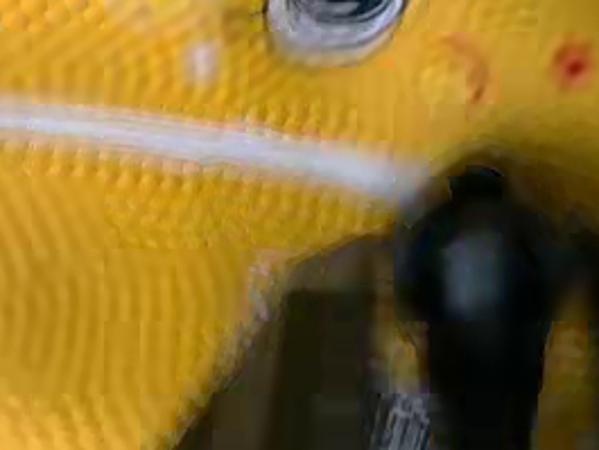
Compute the depth of the spot at <405, 222> in camera coordinates. Give it in cm.
About 9.7 cm from the camera.
distance camera the spot at <532, 23>
Give it in cm.
It's 8.7 cm away.
Can you tell me whether the spot at <577, 423> or the spot at <333, 435> is closer to the camera?
The spot at <333, 435> is closer to the camera.
Depth of the spot at <32, 177> from the viewer in cm?
Depth: 9.5 cm.
Please report the distance between the lens and the spot at <10, 48>. Give it in cm.
The depth is 8.8 cm.
